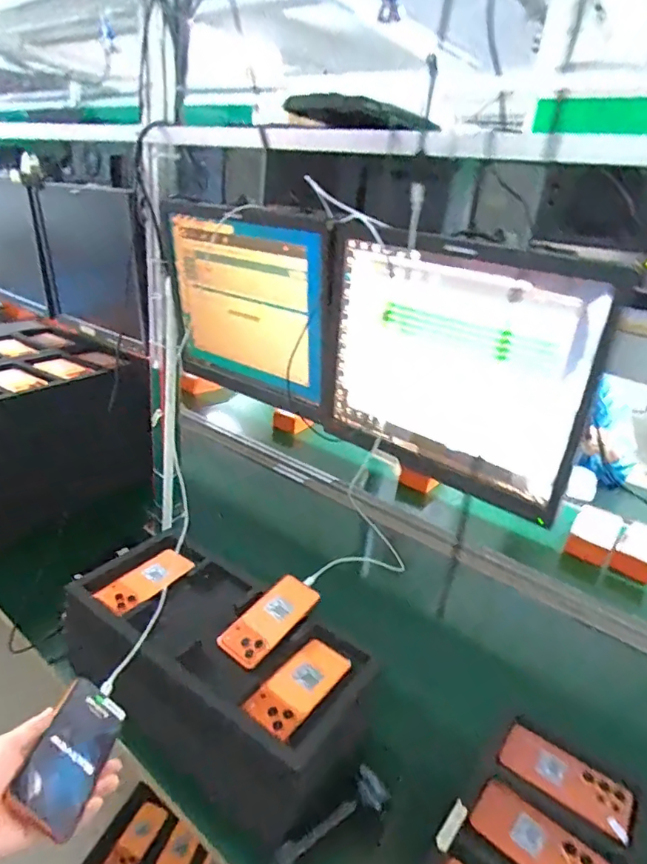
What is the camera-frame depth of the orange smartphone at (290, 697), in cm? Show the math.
Opposite edges: (332, 648), (261, 726)
Actual span across the view ~ 15.0 cm
Apparent span = sqrt((332 - 261)**2 + (726 - 648)**2) = 105 px
Focal length ~ 530 px
Depth = focal length * actual span / apparent span = 530 * 15.0 / 105 = 75.7 cm
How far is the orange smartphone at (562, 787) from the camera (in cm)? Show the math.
Opposite edges: (505, 737), (632, 820)
Actual span across the view ~ 21.7 cm
Apparent span = sqrt((632 - 505)**2 + (820 - 737)**2) = 152 px
Depth = focal length * actual span / apparent span = 530 * 21.7 / 152 = 75.7 cm
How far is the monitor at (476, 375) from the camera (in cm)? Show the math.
Opposite edges: (330, 283), (606, 361)
Actual span across the view ~ 37.7 cm
Apparent span = sqrt((606 - 330)**2 + (361 - 283)**2) = 287 px
Depth = focal length * actual span / apparent span = 530 * 37.7 / 287 = 69.6 cm
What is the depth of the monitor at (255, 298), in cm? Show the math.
Opposite edges: (285, 226), (285, 396)
Actual span across the view ~ 28.9 cm
Apparent span = 396 - 226 = 170 px
Depth = focal length * actual span / apparent span = 530 * 28.9 / 170 = 90.1 cm
